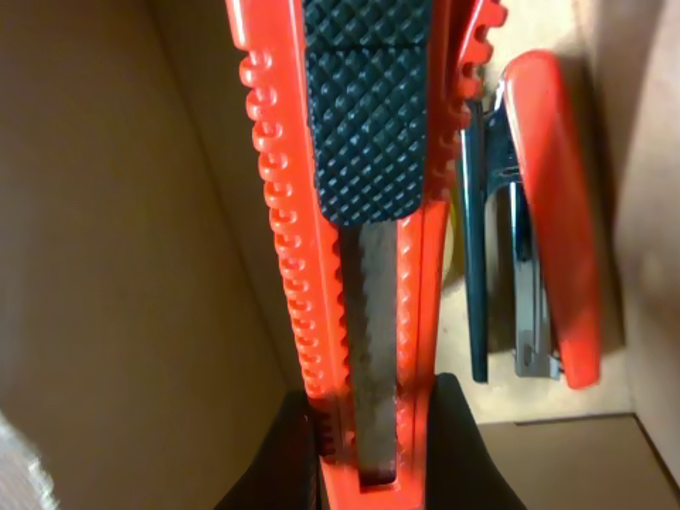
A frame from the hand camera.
Question: Find the distance between the red utility knife seen at (353, 241) and pixel (595, 99).
Answer: Roughly 10.9 cm

